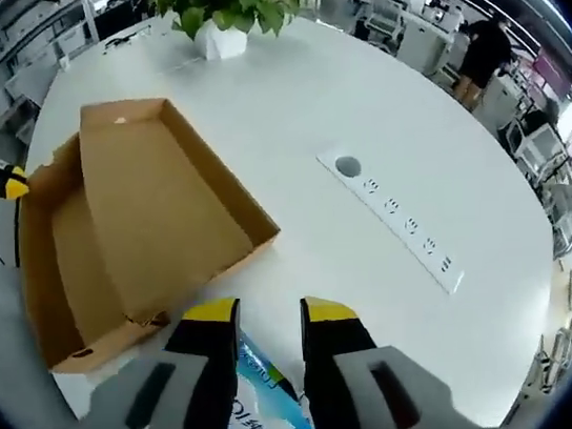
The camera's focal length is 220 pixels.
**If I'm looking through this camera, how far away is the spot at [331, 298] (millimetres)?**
234 millimetres

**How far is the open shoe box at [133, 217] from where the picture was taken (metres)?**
0.184 metres

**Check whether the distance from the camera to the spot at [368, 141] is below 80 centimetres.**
Yep

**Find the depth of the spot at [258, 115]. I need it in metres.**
0.353 metres

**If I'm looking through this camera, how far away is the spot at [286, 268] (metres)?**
0.245 metres

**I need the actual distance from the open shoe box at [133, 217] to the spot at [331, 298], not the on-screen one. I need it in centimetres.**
22.9 centimetres

